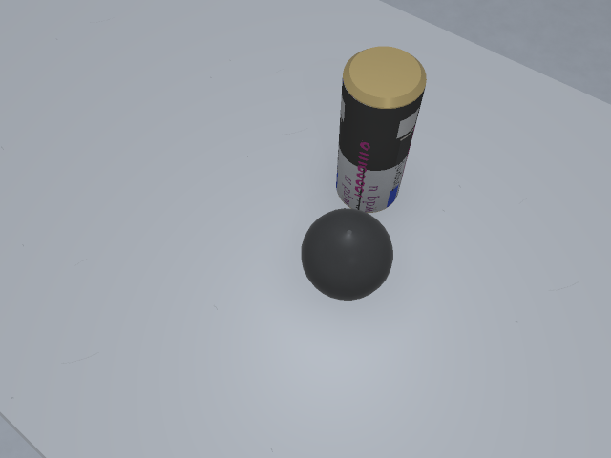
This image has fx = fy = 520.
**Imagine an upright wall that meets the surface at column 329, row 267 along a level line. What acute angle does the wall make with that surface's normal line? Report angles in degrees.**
49°.

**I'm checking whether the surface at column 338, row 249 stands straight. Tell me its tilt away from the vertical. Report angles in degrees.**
66°.

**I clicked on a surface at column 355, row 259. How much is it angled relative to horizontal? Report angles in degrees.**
34°.

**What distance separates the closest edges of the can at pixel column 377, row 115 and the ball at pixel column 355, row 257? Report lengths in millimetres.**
22 mm.

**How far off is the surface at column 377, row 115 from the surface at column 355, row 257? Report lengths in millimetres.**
92 mm.

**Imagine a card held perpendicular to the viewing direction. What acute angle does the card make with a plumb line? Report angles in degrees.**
61°.

